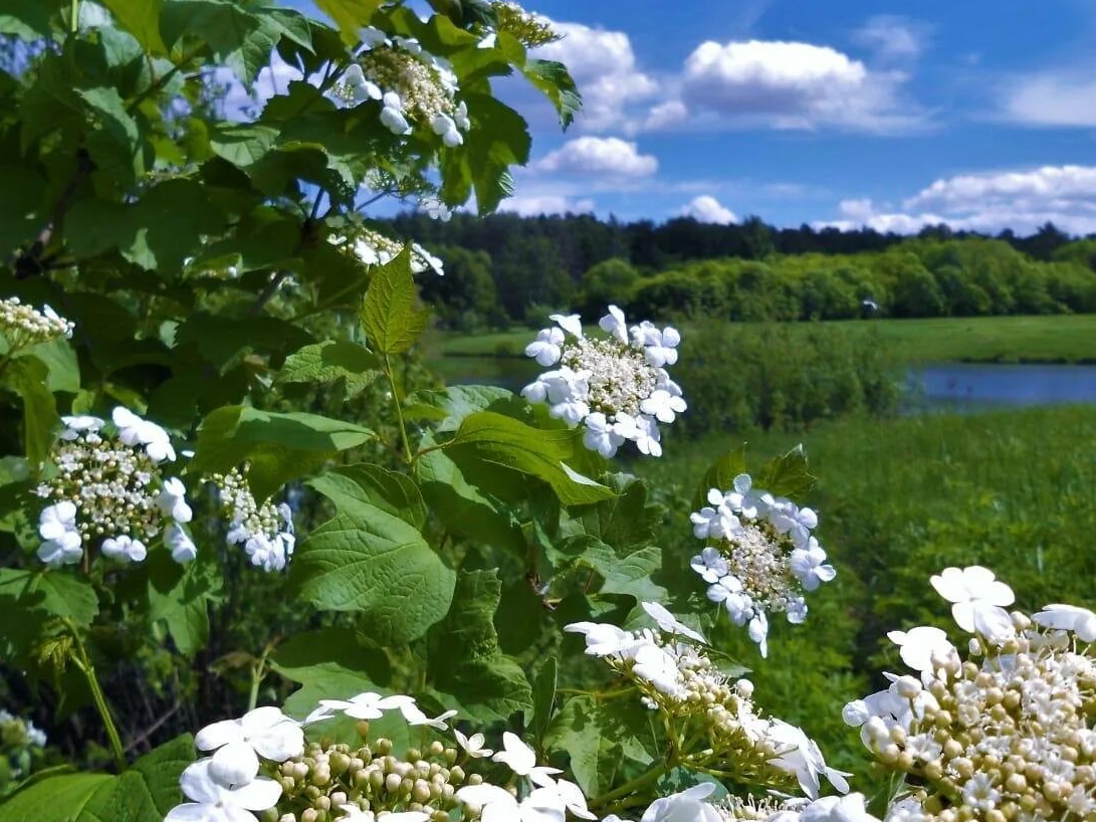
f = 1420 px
Query: Depth to the white flower cluster at pixel x=708, y=703, please. A rough figure will do. Spell it out.
Result: four hundred seventeen millimetres
Query: Estimate the true distance between the green stem at pixel x=97, y=697 and pixel x=785, y=521. A rough figure will do. Spell it out.
Result: two hundred sixty-seven millimetres
Query: What's the camera's distance to the green stem at pixel x=97, y=697? A rough figure will do. Spell it out.
Result: five hundred thirty-one millimetres
Query: Give me the range from the camera to pixel x=468, y=695. A rough figure will do. Spell it out.
Result: four hundred sixty-eight millimetres
Query: How much farther into the scene does pixel x=785, y=521 lie than pixel x=751, y=742? A rough figure will do. Spell it out.
Result: one hundred thirty-four millimetres
Query: Q: distance between the white flower cluster at pixel x=708, y=703 and pixel x=751, y=742? A rough figure will do. Spell it out.
Result: seventeen millimetres
